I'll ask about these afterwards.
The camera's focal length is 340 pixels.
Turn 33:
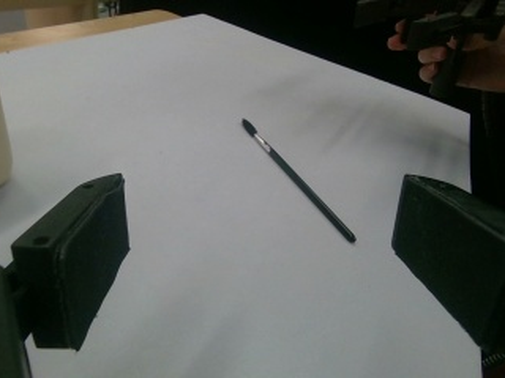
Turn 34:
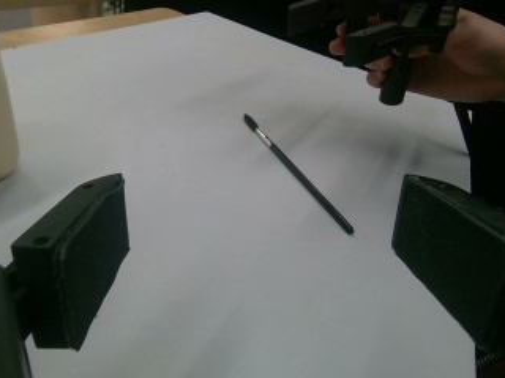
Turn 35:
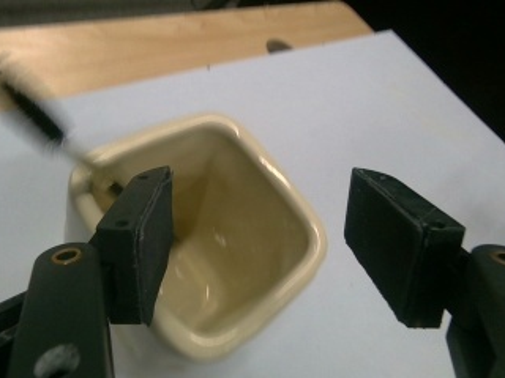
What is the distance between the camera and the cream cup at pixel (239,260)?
I'd estimate 19.3 cm.
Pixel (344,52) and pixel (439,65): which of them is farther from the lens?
Looks like pixel (439,65).
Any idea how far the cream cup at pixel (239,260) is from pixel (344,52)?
They're about 38.1 cm apart.
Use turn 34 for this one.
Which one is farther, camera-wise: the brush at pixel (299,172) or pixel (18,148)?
That would be the brush at pixel (299,172).
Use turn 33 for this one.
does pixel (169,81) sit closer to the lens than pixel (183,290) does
no
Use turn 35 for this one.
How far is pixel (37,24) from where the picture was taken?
It's 117.2 cm away.
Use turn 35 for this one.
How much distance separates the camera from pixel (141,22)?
I'd estimate 35.8 cm.
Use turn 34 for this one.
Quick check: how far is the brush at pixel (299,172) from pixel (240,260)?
That's roughly 11.7 cm.
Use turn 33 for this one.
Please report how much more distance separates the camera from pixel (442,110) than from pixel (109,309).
Approximately 35.8 cm.
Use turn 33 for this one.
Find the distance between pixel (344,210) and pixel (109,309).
Somewhere around 19.8 cm.
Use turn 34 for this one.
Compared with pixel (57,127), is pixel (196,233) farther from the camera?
no
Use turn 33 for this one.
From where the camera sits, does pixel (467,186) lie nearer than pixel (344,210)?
no
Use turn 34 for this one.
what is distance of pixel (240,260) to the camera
About 22.2 cm.
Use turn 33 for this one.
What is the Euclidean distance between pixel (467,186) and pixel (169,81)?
Roughly 35.2 cm.
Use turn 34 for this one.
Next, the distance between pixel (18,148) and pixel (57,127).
roughly 6.8 cm
